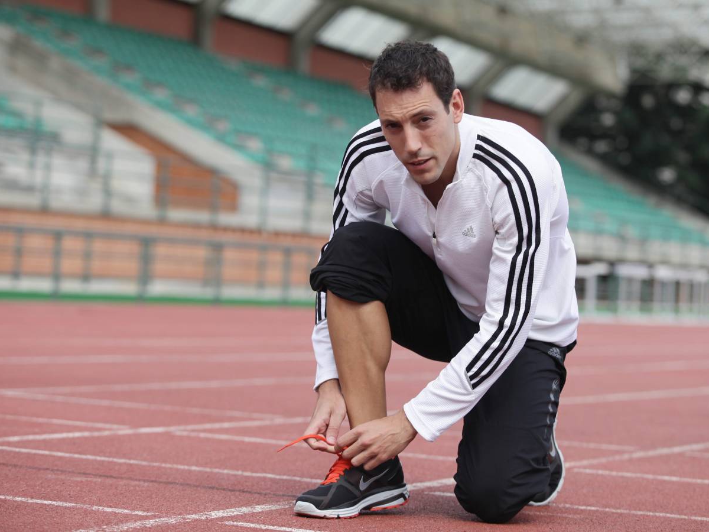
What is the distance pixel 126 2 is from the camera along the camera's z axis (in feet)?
92.8

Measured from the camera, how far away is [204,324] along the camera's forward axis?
14.0 metres

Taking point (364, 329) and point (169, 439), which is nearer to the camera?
point (364, 329)

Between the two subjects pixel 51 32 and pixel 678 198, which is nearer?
pixel 51 32

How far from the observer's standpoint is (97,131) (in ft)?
66.8

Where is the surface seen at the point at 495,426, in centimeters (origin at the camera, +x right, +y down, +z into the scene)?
(44, 50, 352)

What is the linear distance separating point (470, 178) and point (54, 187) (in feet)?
54.8

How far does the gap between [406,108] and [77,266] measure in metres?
16.2

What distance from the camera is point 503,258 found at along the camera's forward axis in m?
3.35

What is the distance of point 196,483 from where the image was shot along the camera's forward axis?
378cm

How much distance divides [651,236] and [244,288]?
19.4 metres

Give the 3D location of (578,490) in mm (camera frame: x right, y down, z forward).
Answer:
(812, 815, 4095)

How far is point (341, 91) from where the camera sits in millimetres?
33377

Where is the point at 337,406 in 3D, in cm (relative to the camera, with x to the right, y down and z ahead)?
(-5, 44, 355)

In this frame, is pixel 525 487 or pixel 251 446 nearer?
pixel 525 487

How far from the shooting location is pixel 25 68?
22444 mm

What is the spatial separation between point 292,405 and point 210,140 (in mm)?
17139

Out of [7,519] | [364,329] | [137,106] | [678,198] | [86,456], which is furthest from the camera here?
[678,198]

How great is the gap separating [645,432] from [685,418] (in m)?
0.92

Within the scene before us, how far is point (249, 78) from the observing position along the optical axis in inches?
1172

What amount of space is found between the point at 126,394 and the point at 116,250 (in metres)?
13.1

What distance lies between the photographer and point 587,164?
143ft

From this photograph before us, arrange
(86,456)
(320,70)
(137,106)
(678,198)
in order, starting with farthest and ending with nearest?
(678,198), (320,70), (137,106), (86,456)
